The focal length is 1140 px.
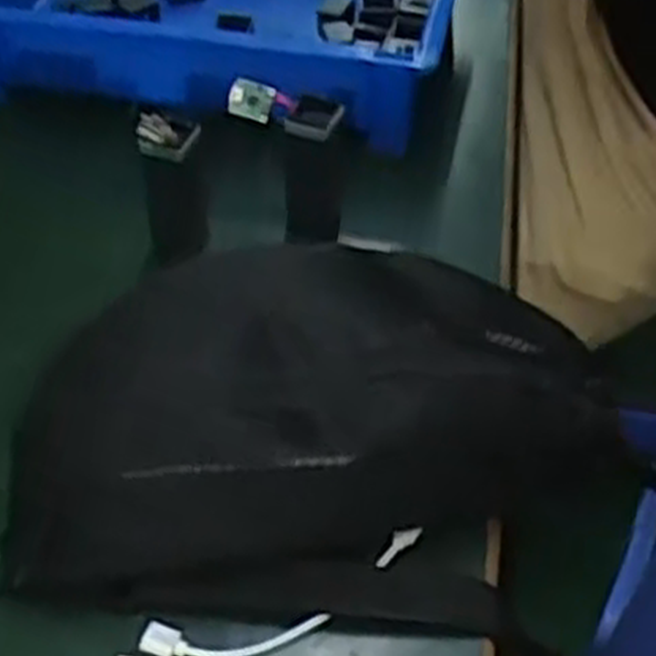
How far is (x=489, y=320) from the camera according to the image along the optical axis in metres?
0.53

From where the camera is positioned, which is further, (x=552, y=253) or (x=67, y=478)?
(x=552, y=253)

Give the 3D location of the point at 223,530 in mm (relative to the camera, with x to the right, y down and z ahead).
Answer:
(-43, 84, 470)

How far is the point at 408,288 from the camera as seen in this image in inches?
20.93

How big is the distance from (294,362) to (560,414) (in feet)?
0.39

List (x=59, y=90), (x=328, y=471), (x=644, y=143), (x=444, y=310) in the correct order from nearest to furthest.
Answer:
(x=328, y=471) < (x=444, y=310) < (x=59, y=90) < (x=644, y=143)

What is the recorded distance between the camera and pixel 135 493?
1.523ft

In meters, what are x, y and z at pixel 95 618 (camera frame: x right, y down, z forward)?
(-0.099, 0.124, 0.480)

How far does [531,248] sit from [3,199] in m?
0.48

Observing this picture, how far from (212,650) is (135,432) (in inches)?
3.83

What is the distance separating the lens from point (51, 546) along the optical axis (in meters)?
0.47

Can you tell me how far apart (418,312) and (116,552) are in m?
0.17

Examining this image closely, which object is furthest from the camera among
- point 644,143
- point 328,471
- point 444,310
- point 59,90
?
point 644,143

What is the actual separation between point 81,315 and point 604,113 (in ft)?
1.94

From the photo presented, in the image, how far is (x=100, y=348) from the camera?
0.48 m

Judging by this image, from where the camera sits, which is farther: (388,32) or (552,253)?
(552,253)

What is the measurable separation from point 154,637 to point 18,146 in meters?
0.38

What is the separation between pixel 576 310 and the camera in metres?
1.04

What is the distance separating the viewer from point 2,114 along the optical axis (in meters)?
0.73

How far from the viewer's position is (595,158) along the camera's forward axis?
3.355 feet

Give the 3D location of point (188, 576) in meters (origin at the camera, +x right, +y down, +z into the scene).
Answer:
(-0.059, 0.105, 0.478)

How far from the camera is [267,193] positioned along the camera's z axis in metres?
0.68
